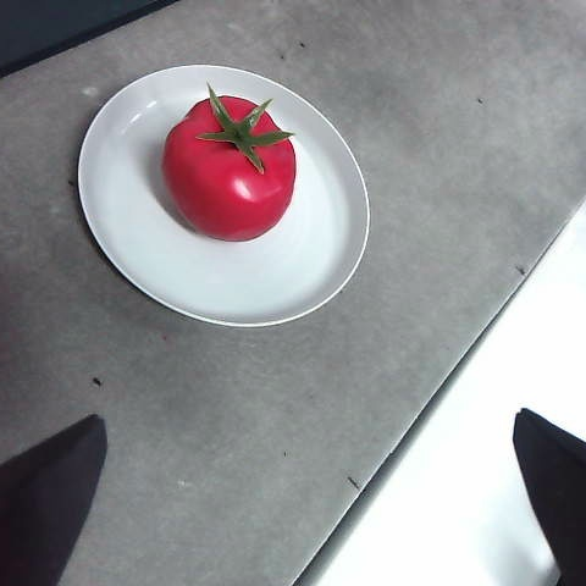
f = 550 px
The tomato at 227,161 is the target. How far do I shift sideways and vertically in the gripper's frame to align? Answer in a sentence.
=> Shift 4.8 cm left and 3.2 cm up.
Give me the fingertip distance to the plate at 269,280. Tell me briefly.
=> Something like 23.9 cm.
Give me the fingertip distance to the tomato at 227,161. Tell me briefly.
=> Something like 21.7 cm.
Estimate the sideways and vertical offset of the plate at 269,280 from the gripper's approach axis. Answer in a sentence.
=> Shift 2.9 cm left and 4.6 cm down.
